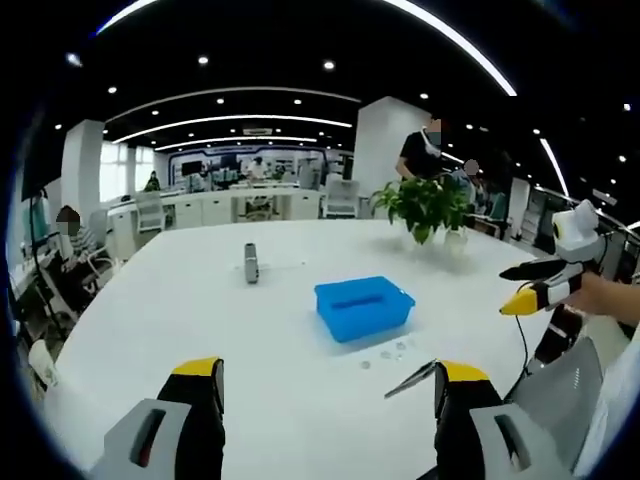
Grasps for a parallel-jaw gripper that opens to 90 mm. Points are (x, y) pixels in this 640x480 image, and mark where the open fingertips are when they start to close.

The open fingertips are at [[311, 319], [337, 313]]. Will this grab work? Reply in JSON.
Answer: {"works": true}

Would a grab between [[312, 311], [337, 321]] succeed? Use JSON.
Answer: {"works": false, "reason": "slips"}

